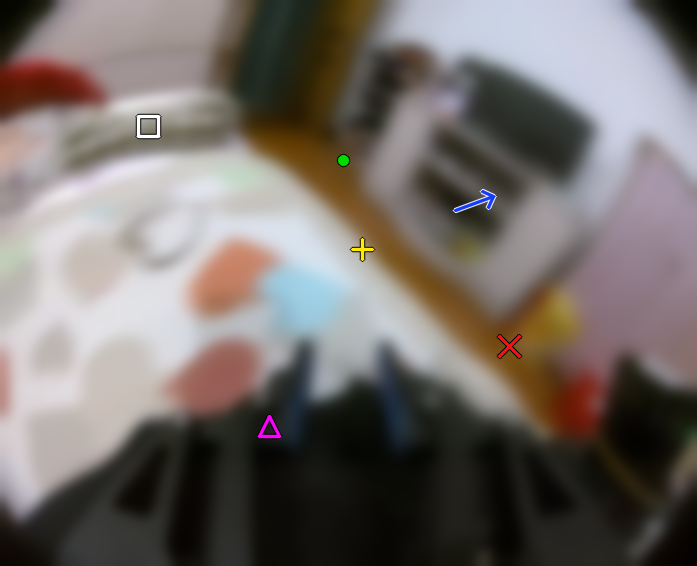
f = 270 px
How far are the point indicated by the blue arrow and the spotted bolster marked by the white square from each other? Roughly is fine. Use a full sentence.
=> The distance of the point indicated by the blue arrow from the spotted bolster marked by the white square is about 54 inches.
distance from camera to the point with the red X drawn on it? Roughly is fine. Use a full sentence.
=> The depth of the point with the red X drawn on it is 46 inches.
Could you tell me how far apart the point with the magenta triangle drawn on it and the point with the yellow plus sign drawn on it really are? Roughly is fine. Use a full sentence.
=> Between the point with the magenta triangle drawn on it and the point with the yellow plus sign drawn on it, the distance is 14 inches.
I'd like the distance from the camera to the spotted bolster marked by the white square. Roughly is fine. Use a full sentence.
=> The spotted bolster marked by the white square has a depth from the camera of 14 inches.
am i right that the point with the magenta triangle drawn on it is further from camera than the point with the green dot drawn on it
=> no
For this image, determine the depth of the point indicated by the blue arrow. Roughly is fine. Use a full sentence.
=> The depth at the point indicated by the blue arrow is 45 inches.
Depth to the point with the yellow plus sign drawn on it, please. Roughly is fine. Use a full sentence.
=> From the viewpoint of this photo, the point with the yellow plus sign drawn on it is 16 inches away.
